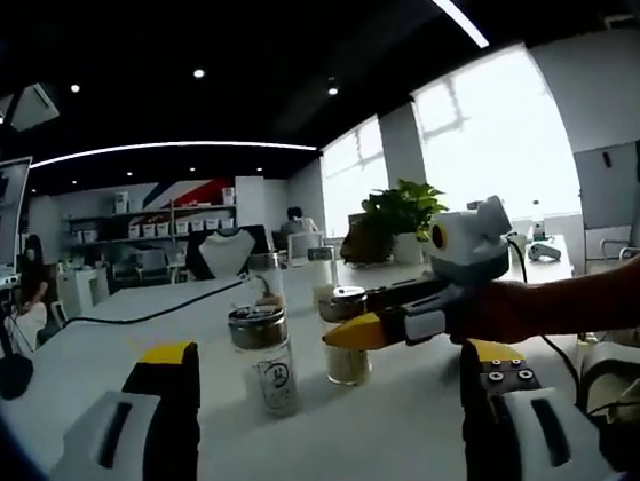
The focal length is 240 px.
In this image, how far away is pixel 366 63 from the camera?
225.3 cm

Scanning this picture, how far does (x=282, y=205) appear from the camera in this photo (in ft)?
18.10

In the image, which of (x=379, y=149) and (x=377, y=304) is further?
(x=379, y=149)

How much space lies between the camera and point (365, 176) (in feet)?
11.59

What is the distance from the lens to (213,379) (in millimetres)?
206

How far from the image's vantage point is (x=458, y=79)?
6.369 feet

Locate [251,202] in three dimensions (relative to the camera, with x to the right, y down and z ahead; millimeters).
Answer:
(-1534, -849, 5166)

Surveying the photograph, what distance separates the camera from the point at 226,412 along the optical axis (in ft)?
0.50

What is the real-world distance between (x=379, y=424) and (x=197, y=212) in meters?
5.18

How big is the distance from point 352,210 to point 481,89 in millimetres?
2692

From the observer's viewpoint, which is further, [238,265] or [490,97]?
[490,97]

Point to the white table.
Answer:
(105, 338)

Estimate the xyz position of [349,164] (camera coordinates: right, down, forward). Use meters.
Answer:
(0.486, -1.263, 3.834)

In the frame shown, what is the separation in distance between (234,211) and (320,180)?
1.95 m

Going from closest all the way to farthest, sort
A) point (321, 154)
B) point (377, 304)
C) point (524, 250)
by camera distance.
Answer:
point (377, 304)
point (524, 250)
point (321, 154)

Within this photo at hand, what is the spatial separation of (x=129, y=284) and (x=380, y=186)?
447.3 centimetres

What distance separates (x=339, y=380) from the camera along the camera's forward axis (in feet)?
0.65

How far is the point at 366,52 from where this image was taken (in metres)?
2.05
